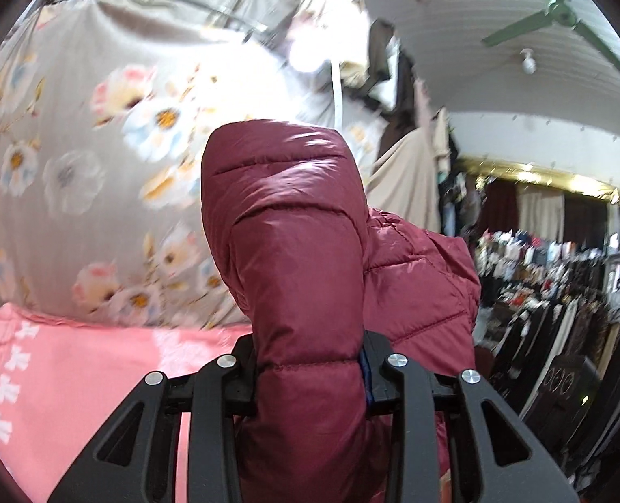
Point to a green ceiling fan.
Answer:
[555,13]

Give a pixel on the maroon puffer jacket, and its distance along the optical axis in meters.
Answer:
(295, 277), 0.091 meters

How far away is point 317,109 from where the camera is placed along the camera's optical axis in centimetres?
99.1

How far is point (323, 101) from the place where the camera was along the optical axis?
100.3 centimetres

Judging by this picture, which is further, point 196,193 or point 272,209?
point 196,193

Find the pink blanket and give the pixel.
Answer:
[88,373]

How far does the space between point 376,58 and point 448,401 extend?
4.168 feet

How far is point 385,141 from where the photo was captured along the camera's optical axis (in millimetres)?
1153

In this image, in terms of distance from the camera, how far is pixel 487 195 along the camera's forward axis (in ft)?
7.056

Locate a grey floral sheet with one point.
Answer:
[88, 167]

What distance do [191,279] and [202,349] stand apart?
266 millimetres

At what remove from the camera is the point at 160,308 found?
0.794 meters

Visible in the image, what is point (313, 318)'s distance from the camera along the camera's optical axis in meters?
0.088

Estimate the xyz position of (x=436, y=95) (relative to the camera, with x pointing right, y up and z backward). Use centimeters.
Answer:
(128.5, 158.7, -193.2)

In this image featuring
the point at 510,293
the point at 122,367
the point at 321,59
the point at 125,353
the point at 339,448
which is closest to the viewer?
the point at 339,448

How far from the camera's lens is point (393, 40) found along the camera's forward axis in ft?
3.241

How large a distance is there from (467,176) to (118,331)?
3.145 m

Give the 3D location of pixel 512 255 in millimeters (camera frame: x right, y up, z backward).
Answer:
(4314, -98, -4028)

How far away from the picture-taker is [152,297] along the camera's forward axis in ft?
2.457

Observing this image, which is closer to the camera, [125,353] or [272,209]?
[272,209]

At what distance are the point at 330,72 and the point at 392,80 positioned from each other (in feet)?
1.222
